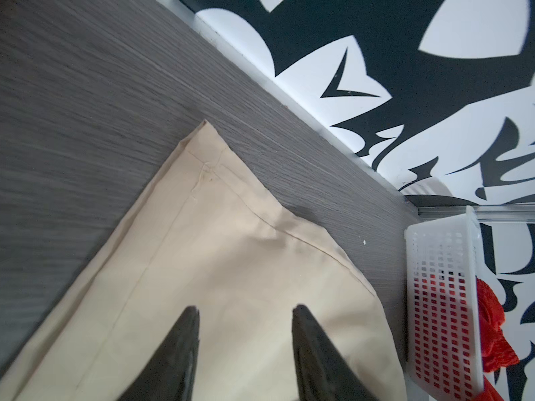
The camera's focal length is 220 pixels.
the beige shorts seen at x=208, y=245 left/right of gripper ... Left.
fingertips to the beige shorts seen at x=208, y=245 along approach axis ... 7.1 cm.
